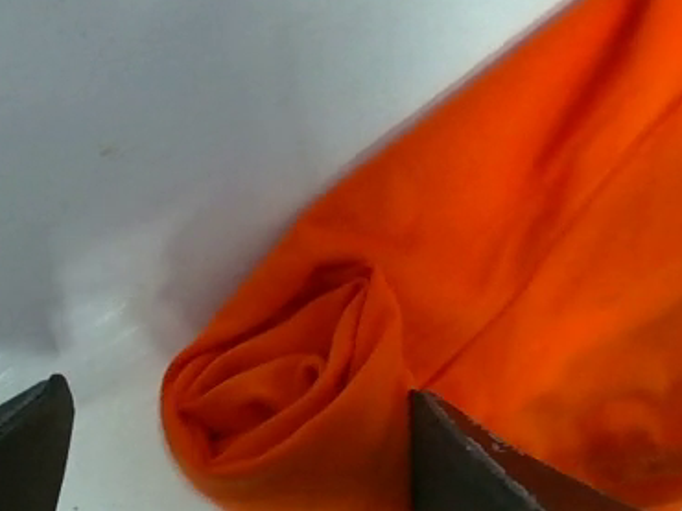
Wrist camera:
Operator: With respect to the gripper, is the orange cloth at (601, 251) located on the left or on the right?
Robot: right
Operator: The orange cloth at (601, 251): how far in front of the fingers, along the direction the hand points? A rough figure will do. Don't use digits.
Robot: five centimetres
